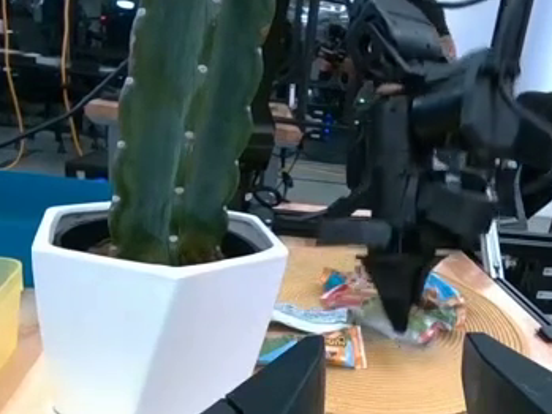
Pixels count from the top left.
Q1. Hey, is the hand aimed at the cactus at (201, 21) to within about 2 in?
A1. no

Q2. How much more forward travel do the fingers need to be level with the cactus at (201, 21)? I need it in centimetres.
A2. 17.1

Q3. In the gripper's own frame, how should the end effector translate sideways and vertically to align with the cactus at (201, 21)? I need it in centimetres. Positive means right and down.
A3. [-8.2, -8.4]

